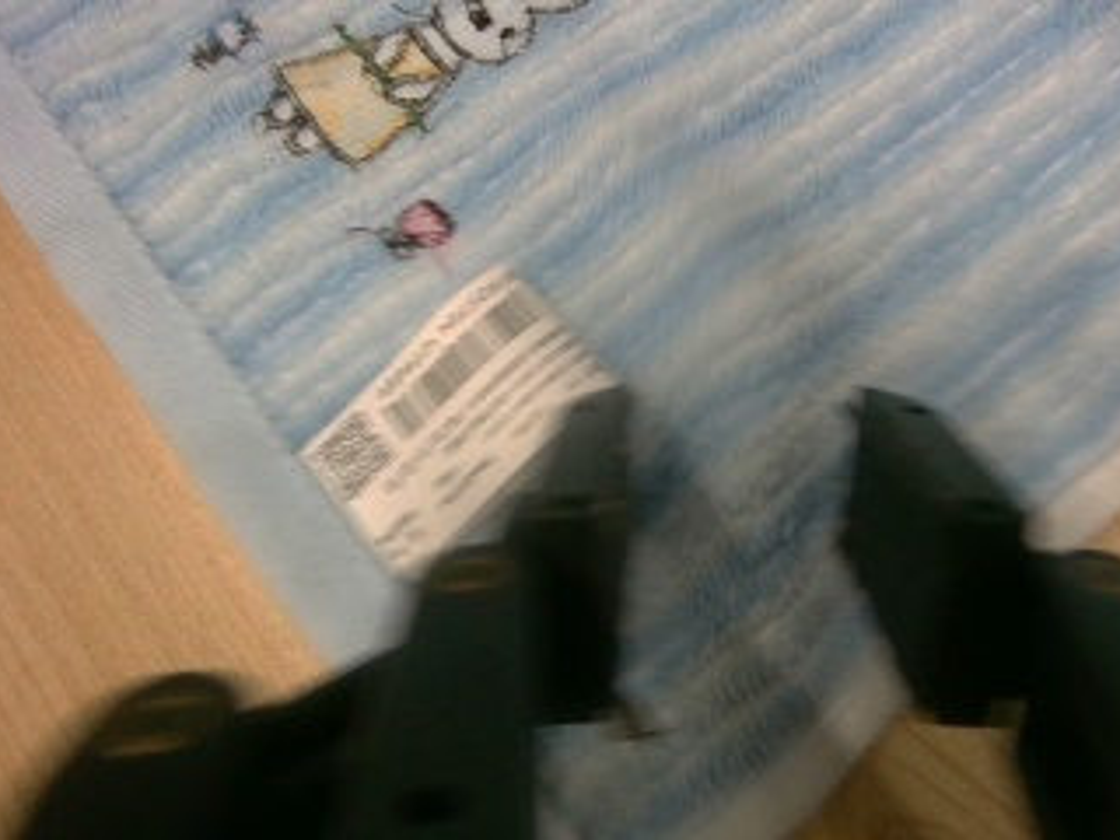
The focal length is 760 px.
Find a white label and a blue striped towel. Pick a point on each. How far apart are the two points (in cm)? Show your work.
White label: at (460, 407), depth ≈ 11.8 cm
Blue striped towel: at (904, 194), depth ≈ 12.7 cm
Difference across the image ≈ 8.0 cm
Depth difference = 12.7 - 11.8 = 0.9 cm
Total distance = √(difference across the image² + depth difference²) = √(8.0² + 0.9²) = 8.1 cm
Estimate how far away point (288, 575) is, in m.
0.110
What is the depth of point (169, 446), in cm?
11.5
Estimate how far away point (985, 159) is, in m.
0.129
